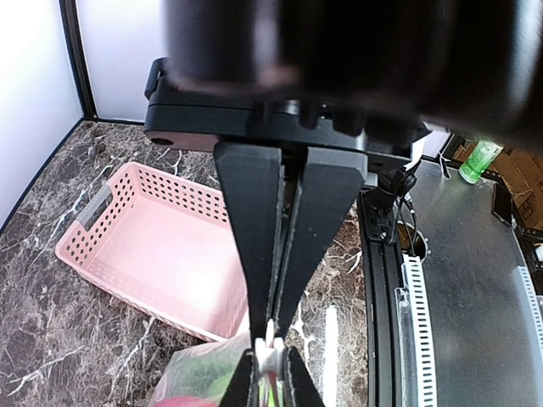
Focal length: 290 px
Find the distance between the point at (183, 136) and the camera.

Around 8.6 cm

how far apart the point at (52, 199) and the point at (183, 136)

Around 57.5 cm

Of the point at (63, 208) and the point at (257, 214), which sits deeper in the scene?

The point at (63, 208)

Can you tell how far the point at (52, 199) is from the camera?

Around 48.8 cm

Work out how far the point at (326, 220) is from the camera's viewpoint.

Around 8.7 cm

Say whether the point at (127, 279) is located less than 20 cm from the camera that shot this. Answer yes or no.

No

